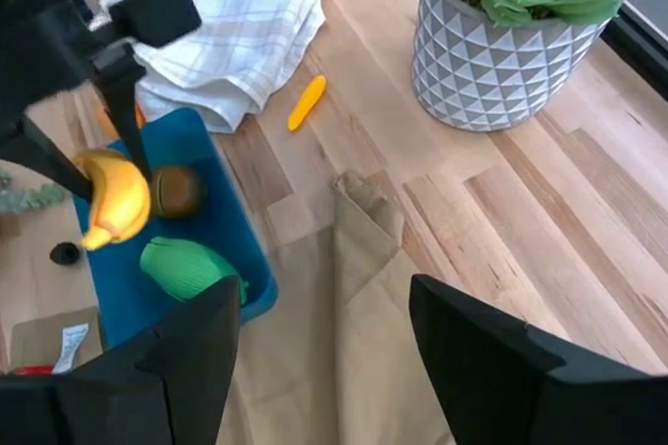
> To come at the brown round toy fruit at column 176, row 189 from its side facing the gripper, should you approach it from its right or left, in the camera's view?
right
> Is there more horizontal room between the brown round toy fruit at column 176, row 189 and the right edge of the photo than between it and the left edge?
yes
